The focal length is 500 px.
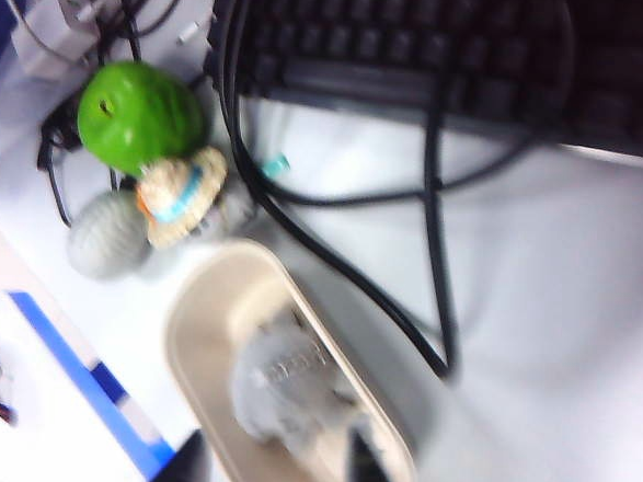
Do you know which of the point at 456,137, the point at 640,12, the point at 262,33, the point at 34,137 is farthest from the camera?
the point at 34,137

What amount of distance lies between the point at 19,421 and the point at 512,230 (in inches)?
19.39

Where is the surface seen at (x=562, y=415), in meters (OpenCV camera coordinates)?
(0.123, 0.090, 0.257)

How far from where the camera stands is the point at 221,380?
339mm

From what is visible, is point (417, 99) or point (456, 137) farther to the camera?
point (456, 137)

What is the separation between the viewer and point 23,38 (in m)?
0.42

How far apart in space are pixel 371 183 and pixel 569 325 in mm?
135

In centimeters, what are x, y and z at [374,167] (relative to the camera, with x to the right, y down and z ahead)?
(3.3, -4.6, 30.8)

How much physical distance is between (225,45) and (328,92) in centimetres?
8.2

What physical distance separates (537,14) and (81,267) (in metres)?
0.34

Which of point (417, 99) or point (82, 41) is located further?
point (82, 41)

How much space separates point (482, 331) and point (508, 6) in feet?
0.54

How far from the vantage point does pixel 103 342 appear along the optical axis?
43.4cm

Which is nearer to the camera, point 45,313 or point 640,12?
point 640,12

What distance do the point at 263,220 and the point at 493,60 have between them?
0.594 feet

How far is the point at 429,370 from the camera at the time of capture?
0.954 feet

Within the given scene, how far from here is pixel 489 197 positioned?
0.900 feet

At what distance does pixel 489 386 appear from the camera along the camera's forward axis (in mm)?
274

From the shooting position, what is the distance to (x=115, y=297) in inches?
16.81

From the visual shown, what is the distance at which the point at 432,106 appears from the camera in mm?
247

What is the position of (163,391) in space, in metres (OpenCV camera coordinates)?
(-0.125, 0.119, 0.397)

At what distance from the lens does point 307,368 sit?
27.6 centimetres

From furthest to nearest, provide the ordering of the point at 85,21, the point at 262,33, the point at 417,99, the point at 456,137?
the point at 85,21 > the point at 262,33 > the point at 456,137 > the point at 417,99
